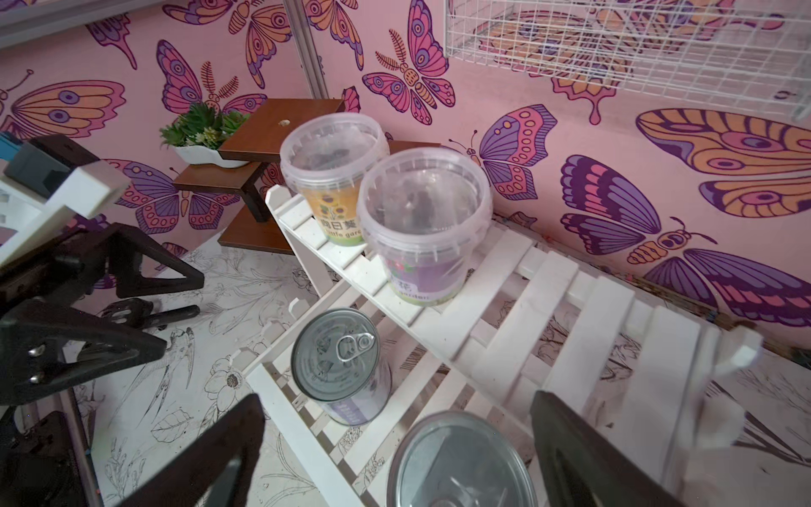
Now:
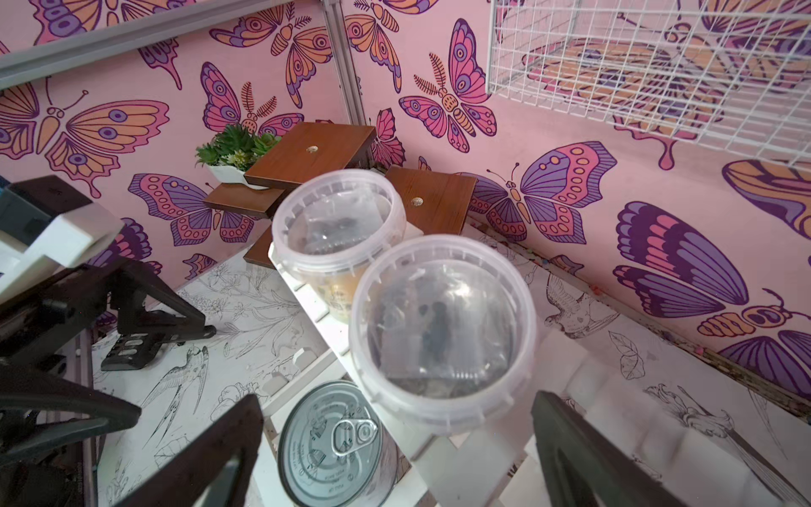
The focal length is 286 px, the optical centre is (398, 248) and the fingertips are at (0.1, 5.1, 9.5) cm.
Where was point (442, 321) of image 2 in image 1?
[426, 202]
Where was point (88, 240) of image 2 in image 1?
[106, 190]
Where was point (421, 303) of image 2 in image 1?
[409, 193]
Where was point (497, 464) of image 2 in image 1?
[471, 315]
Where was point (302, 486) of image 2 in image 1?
[315, 387]
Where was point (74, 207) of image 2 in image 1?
[88, 162]
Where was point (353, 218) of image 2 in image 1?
[346, 149]
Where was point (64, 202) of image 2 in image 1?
[78, 157]
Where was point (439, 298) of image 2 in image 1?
[421, 189]
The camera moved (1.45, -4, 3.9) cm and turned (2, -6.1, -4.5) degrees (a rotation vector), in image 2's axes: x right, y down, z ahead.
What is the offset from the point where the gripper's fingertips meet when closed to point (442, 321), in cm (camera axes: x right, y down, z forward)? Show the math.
In image 1: (426, 202)
Lens distortion: small
Without the rotation = (426, 202) rotated by (-2, 6.1, 4.5) degrees = (460, 215)
Parallax in y = 215 - 321 = -106 px
Pixels from centre = 215 - 248 = -33 px
Depth = (focal length * move down - pixels from centre * move ahead) / parallax = (286 * (-4) - (-33) * 3.9) / (-106) = (-1144 - (-128.7)) / (-106) = -1015.3 / (-106) = 9.6 cm
Right of the camera = (x - centre x) * depth / focal length = (442 - 398) * 9.6 / 286 = 1.5 cm
Down from the camera = (y - centre y) * depth / focal length = (321 - 248) * 9.6 / 286 = 2.5 cm
From the fingertips = (right, down, depth) - fingertips = (1.5, 2.5, 9.6) - (0.1, 5.1, 9.5) = (1.4, -2.6, 0.1) cm
Would the fingertips close on that exact spot? no
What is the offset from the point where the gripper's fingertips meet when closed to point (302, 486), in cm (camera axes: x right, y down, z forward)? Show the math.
In image 1: (315, 387)
Lens distortion: small
Without the rotation = (315, 387) rotated by (-2, 6.1, 4.5) degrees = (335, 390)
Parallax in y = 390 - 486 = -96 px
Pixels from centre = 390 - 248 = 142 px
Depth = (focal length * move down - pixels from centre * move ahead) / parallax = (286 * (-4) - 142 * 3.9) / (-96) = (-1144 - 553.8) / (-96) = -1697.8 / (-96) = 17.7 cm
Right of the camera ~ -5.9 cm
Down from the camera ~ 13.8 cm
From the fingertips = (right, down, depth) - fingertips = (-5.9, 13.8, 17.7) - (0.1, 5.1, 9.5) = (-6.0, 8.7, 8.2) cm
Would the fingertips close on that exact spot? no
